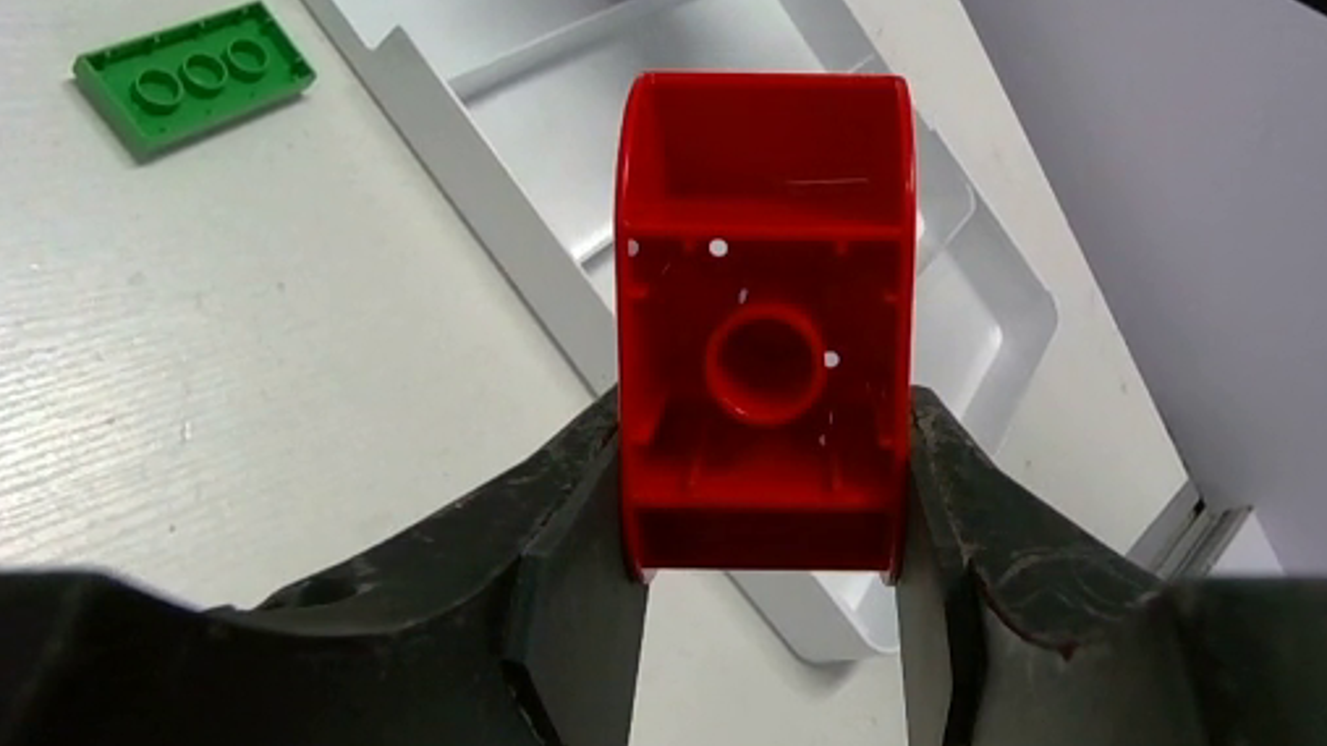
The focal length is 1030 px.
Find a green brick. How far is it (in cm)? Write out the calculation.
Position in the image: (166, 87)
Opposite edges: (99, 113), (286, 36)
Size in pixels = √((286 − 99)² + (113 − 36)²) = 202 px
Real size ≈ 6.6 cm
Depth = focal length × real size / size in pixels = 1030 × 6.6 / 202 = 33.7 cm
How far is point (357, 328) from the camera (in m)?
0.347
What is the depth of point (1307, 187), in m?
0.698
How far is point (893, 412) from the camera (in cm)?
12.0
